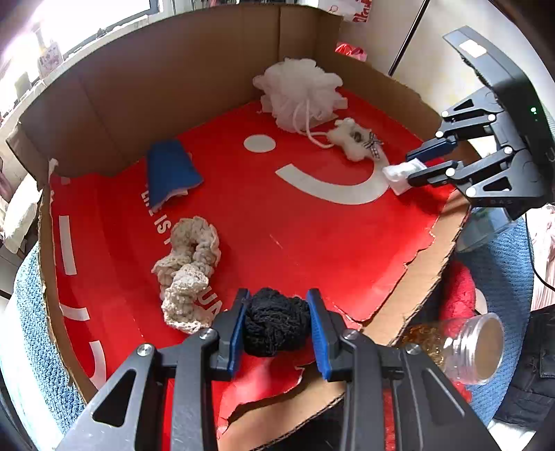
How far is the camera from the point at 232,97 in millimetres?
202

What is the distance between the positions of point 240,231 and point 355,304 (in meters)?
0.10

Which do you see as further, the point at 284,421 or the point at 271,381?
the point at 271,381

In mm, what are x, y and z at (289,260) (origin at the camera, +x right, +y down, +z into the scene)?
(8, 14, 148)

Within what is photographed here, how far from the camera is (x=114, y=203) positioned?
0.16 m

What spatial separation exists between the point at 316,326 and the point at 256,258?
7.4cm

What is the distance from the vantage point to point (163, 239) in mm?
150

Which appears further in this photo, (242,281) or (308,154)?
(308,154)

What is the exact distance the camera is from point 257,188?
172 mm

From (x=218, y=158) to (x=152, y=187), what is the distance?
0.07 meters

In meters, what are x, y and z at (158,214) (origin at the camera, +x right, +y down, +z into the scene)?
(-0.101, -0.022, 0.159)

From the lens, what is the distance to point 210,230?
13.4 cm

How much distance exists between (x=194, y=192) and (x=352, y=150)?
0.509 feet

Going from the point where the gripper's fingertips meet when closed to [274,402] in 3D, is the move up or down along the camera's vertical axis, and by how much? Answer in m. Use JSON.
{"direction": "down", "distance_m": 0.058}

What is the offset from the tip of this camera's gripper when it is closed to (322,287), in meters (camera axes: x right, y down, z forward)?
(0.031, -0.003, 0.010)

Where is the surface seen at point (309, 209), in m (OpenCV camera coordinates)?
(0.025, -0.025, 0.167)

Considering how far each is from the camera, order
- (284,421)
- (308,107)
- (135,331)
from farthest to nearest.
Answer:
(308,107), (135,331), (284,421)

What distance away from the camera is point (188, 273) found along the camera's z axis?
0.11 metres

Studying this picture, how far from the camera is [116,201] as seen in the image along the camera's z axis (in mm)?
158

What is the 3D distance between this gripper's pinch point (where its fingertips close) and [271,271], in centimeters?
2.0

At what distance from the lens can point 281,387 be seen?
0.319ft

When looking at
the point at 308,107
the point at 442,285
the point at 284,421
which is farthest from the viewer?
the point at 308,107

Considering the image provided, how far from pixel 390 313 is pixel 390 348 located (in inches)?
1.93

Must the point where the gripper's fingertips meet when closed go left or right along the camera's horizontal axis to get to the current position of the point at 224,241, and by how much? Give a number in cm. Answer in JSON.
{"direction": "left", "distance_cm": 3.9}

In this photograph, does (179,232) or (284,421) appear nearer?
(284,421)

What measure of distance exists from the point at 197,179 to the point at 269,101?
114 millimetres

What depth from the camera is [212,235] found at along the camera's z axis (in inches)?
5.23
